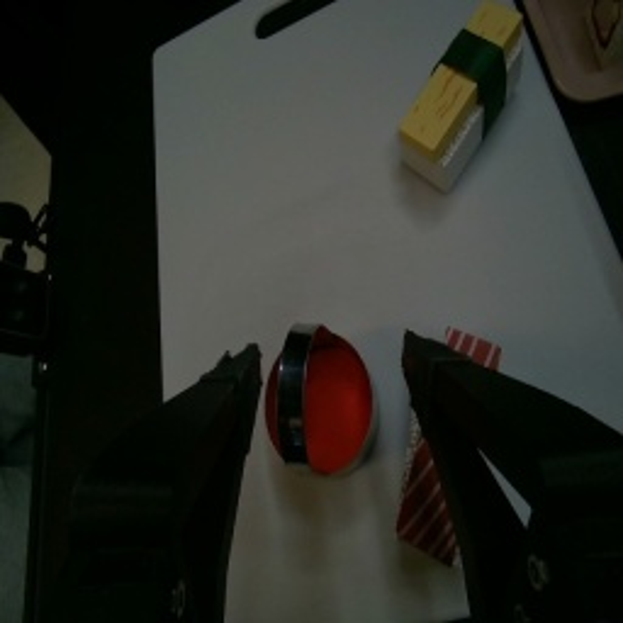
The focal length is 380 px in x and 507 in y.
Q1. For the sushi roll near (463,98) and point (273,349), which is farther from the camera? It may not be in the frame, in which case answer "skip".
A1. point (273,349)

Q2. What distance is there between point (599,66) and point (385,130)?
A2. approximately 12.5 cm

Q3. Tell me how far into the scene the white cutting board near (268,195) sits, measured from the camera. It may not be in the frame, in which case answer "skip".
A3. approximately 26.5 cm

